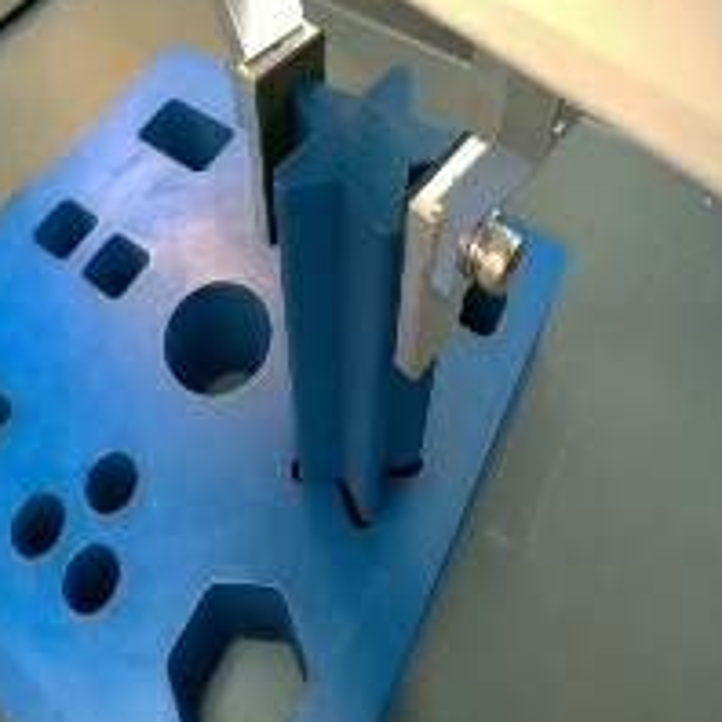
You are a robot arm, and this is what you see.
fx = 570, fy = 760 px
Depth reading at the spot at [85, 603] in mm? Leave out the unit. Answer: 190
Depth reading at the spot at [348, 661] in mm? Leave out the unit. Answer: 172
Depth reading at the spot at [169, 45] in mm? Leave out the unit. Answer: 312
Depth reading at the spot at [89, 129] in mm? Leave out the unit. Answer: 279
